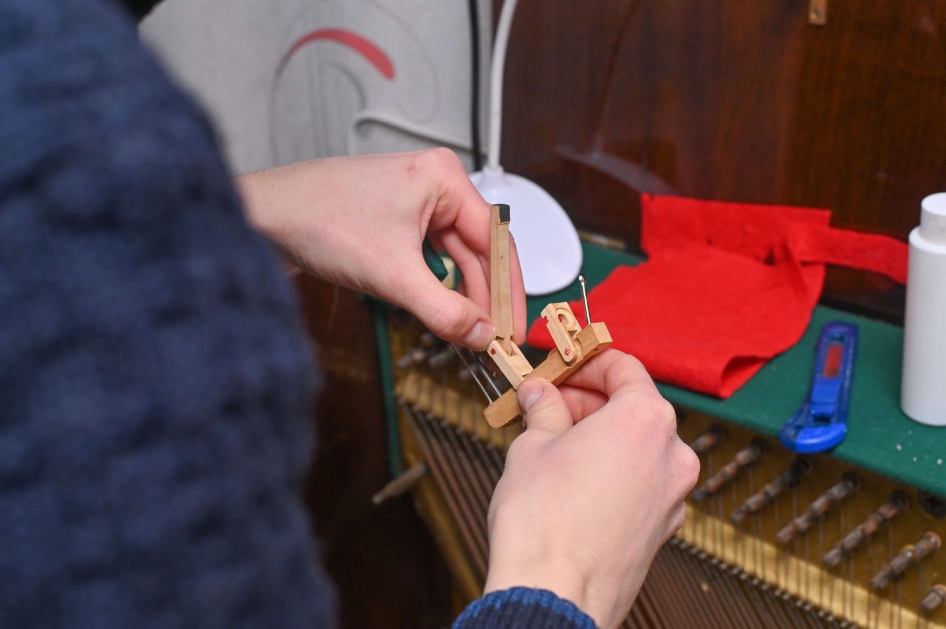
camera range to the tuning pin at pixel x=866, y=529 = 0.870 meters
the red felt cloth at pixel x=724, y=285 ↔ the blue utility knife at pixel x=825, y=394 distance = 0.151 meters
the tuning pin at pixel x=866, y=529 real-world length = 0.067 meters
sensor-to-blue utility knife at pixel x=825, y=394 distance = 0.867 meters
